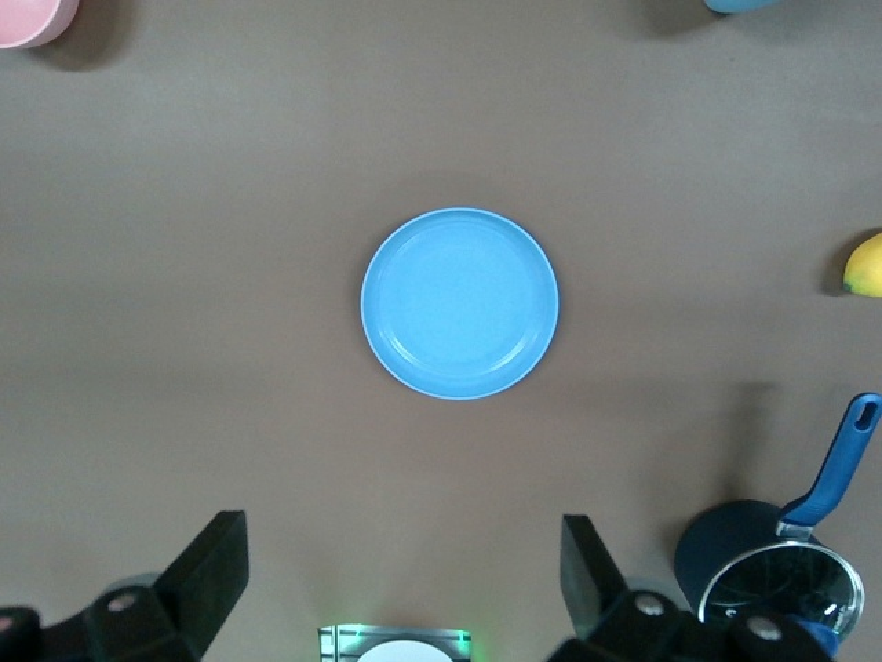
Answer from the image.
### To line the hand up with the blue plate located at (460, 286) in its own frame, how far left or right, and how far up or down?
3.1 cm to the right; 6.3 cm up

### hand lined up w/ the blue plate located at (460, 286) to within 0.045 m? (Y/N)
N

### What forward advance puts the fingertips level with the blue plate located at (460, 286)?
39.4 cm

